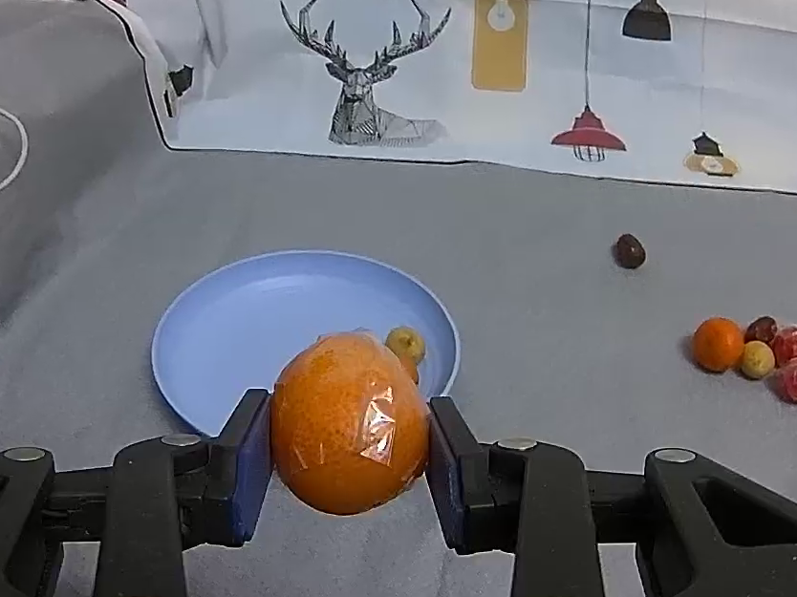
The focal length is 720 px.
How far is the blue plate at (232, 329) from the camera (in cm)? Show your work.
True size ≈ 19.8 cm
Opposite edges: (151, 359), (445, 309)
Size in the image = √((445 − 151)² + (359 − 309)²) = 298 px
Depth = focal length × true size / size in the image = 720 × 19.8 / 298 = 47.8 cm
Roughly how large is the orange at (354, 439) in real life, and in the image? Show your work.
True size ≈ 3.2 cm
Opposite edges: (298, 355), (392, 497)
Size in the image = √((392 − 298)² + (497 − 355)²) = 170 px
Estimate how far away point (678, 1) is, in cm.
70.1
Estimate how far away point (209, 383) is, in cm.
44.8
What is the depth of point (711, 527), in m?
0.070
